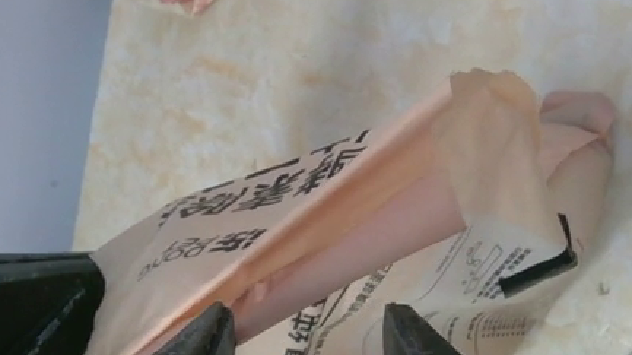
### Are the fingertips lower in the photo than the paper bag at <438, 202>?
Yes

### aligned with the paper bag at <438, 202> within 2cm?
No

